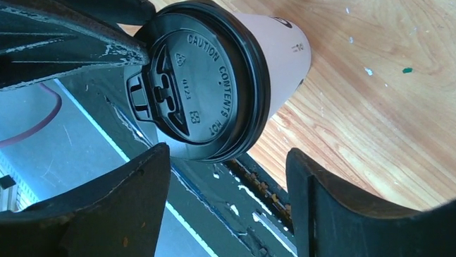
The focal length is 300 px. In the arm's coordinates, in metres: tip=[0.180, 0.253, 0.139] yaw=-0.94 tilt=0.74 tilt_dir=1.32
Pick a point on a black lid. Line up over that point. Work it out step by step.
Black lid: at (199, 91)
Spot straight below the gripper: (231, 148)
Offset right in the picture ≈ -0.019 m
Offset up in the picture ≈ 0.027 m
Picture right, in the arm's axes = (cos(yaw), sin(yaw)) = (cos(-0.94), sin(-0.94)) = (0.590, -0.808)
Picture up, in the arm's axes = (-sin(yaw), cos(yaw)) = (0.808, 0.590)
Move = offset right × picture right + offset up × picture up = -0.019 × (0.590, -0.808) + 0.027 × (0.808, 0.590) = (0.011, 0.031) m
Goal = tip + move = (0.180, 0.253) + (0.011, 0.031) = (0.191, 0.284) m
Length of the move = √(0.011² + 0.031²) = 0.033 m
Lined up already (within 0.02 m)? 0.033 ≥ 0.02, so no
